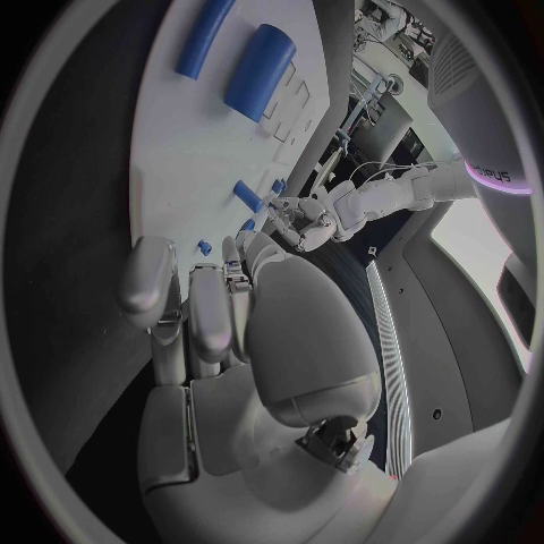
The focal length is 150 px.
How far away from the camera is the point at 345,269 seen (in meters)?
2.152

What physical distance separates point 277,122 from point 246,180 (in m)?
0.080

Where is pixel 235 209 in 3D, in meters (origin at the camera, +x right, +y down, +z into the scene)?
(-0.052, -0.078, 0.227)

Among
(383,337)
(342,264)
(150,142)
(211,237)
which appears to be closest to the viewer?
(150,142)

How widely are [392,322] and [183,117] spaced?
2702 mm

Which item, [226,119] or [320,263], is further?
[320,263]

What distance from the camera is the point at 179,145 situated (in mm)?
84

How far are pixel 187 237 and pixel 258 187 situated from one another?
0.519 feet

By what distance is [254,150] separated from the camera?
6.83 inches

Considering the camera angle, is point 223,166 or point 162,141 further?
point 223,166

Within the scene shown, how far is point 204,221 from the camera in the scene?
0.169 meters

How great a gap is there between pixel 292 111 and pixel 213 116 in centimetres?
11.1

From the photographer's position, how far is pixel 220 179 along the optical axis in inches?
5.98

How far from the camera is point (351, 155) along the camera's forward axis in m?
1.745

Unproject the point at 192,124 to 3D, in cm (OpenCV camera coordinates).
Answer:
(-5.5, -8.5, 8.2)

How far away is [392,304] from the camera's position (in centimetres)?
199.9

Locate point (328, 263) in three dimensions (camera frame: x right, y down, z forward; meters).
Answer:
(0.783, -0.083, 1.902)

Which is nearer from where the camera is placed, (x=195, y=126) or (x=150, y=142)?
(x=150, y=142)

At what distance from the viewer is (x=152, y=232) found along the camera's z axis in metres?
0.103

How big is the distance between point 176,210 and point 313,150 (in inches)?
19.13

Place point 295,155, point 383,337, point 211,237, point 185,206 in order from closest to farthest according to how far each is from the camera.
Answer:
point 185,206 < point 211,237 < point 295,155 < point 383,337

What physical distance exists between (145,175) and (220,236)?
15.7 centimetres

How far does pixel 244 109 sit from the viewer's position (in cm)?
8.6
